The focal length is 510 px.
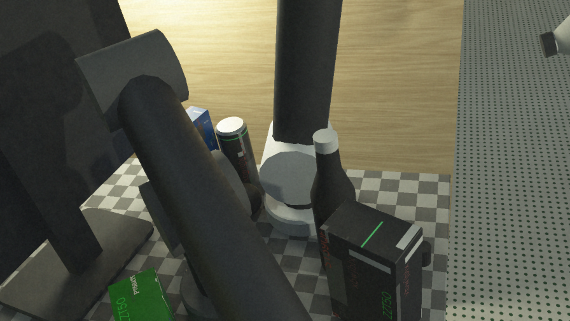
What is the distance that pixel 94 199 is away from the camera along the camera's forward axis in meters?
0.964

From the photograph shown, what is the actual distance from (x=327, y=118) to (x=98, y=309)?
44.3 cm

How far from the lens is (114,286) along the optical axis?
0.688 metres

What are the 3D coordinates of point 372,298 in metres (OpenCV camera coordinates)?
(0.103, 0.162, 0.594)

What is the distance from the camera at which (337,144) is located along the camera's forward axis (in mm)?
614

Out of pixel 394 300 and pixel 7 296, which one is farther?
pixel 7 296

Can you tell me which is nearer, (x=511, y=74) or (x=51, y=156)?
(x=51, y=156)

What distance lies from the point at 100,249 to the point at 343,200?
430mm

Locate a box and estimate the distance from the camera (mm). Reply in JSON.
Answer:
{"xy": [372, 264], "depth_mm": 554}

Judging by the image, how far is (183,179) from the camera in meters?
0.514

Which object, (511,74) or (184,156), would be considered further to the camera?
(511,74)

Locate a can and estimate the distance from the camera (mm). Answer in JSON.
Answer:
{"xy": [238, 148], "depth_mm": 847}

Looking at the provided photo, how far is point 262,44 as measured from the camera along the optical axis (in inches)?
46.22

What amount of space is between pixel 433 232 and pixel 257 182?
0.316 m

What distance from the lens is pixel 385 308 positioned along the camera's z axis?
58.9cm

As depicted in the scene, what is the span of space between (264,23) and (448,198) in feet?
1.891

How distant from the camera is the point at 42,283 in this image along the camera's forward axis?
80.0 cm

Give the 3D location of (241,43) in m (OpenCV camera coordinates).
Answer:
(-0.102, -0.274, 1.188)

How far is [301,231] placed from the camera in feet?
2.600
